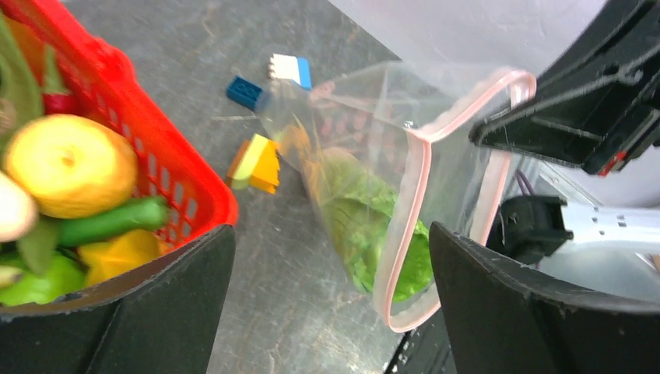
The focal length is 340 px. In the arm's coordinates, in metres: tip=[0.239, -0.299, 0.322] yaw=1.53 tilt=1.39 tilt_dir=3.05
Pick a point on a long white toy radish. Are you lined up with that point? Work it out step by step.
Long white toy radish: at (19, 213)
Going straight down, the gripper lands at: (258, 320)
Error right in the image ~ -0.161 m
Error up in the image ~ 0.024 m
Image right, in the arm's axes = (cos(yaw), sin(yaw)) = (cos(1.53), sin(1.53)) = (0.041, 0.999)
Image up, in the arm's axes = (-sin(yaw), cos(yaw)) = (-0.999, 0.041)
Move = error right * image right + error up * image up = -0.161 * (0.041, 0.999) + 0.024 * (-0.999, 0.041) = (-0.031, -0.160) m
Goal = tip + move = (0.239, -0.299) + (-0.031, -0.160) = (0.208, -0.459) m
Length of the move = sqrt((-0.031)**2 + (-0.160)**2) = 0.163 m
Lined up (within 0.02 m)? 0.163 >= 0.02, so no
